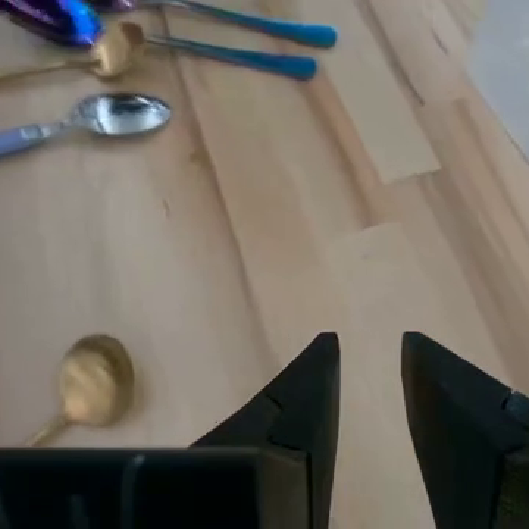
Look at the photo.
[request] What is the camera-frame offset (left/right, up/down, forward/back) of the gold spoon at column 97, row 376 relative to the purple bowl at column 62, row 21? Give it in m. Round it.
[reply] 0.06 meters to the right, 0.20 meters down, 0.08 meters back
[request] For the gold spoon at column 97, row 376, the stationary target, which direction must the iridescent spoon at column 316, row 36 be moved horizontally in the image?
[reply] Left
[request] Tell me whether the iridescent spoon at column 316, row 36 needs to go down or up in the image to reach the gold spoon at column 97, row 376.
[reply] Down
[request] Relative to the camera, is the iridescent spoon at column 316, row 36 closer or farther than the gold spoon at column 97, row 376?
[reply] Farther
